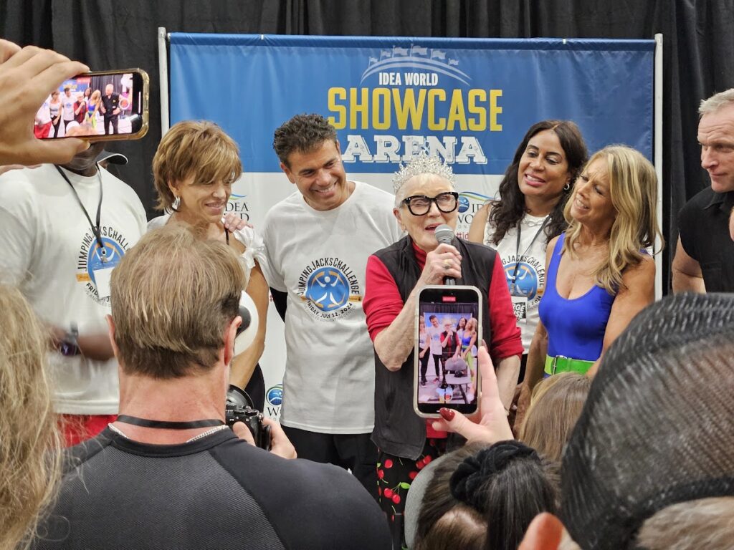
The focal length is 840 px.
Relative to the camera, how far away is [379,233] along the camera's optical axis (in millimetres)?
2980

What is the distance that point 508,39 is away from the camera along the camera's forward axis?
4.31m

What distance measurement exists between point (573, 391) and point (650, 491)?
1.24 meters

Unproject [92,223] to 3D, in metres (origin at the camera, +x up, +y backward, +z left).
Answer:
(0.14, -2.24, 0.74)

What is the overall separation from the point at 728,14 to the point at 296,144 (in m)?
3.04

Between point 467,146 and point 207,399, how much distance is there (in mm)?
3198

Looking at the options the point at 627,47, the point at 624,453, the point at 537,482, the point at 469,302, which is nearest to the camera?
the point at 624,453

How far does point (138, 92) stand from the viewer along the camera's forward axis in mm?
1764

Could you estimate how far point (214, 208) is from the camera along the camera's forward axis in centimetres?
271

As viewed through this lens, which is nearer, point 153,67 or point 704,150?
point 704,150

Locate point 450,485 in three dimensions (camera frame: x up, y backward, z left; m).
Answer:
(-0.29, -1.16, -0.12)

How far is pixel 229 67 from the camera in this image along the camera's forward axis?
4180 mm

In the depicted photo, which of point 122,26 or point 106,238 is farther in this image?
point 122,26

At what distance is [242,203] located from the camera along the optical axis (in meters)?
4.12

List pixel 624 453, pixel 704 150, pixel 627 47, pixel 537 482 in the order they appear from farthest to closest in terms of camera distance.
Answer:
pixel 627 47
pixel 704 150
pixel 537 482
pixel 624 453

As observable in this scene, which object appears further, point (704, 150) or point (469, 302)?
point (704, 150)

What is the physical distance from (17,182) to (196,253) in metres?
1.08

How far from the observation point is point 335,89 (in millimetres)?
4211

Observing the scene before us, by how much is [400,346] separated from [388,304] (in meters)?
0.18

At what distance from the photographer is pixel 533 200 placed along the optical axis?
310 centimetres

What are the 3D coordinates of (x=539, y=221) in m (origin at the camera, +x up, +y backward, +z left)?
(0.20, -3.07, -0.63)

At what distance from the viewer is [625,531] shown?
16.7 inches

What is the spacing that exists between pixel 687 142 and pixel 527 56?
3.74ft
